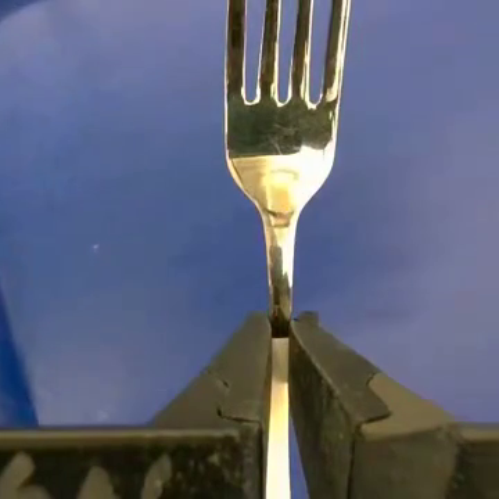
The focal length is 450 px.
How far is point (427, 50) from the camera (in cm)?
21.1
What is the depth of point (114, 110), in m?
0.233
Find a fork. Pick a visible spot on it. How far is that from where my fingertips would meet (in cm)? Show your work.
Where the fingertips would meet: pixel (278, 332), depth: about 11.0 cm
Fork: pixel (280, 133), depth: about 10.2 cm
Forward = object depth - fingertip depth = 10.2 - 11.0 = -0.8 cm
Right of the fingertips: about 0.0 cm
Down from the fingertips: about -4.6 cm
Distance = sqrt(forward^2 + right^2 + down^2) = sqrt((-0.8)^2 + 0.0^2 + (-4.6)^2) = 4.7 cm
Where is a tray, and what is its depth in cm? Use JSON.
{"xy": [487, 264], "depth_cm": 21.1}
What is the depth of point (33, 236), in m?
0.240
